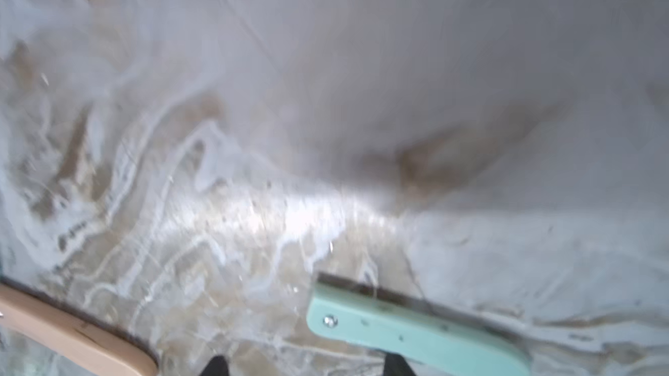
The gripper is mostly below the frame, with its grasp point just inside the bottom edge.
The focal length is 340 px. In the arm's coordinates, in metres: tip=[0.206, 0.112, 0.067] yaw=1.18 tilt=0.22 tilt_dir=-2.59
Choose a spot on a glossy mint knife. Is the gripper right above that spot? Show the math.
Glossy mint knife: at (353, 317)
Spot straight below the gripper: (332, 262)
Error right in the picture ≈ 0.011 m
Error up in the picture ≈ -0.018 m
Picture right, in the arm's axes = (cos(yaw), sin(yaw)) = (cos(1.18), sin(1.18)) = (0.381, 0.925)
Picture up, in the arm's axes = (-sin(yaw), cos(yaw)) = (-0.925, 0.381)
Move = error right × picture right + error up × picture up = 0.011 × (0.381, 0.925) + (-0.018) × (-0.925, 0.381) = (0.021, 0.003) m
Goal = tip + move = (0.206, 0.112) + (0.021, 0.003) = (0.227, 0.115) m
Length of the move = √(0.021² + 0.003²) = 0.021 m
Lined up (within 0.02 m)? 0.021 ≥ 0.02, so no
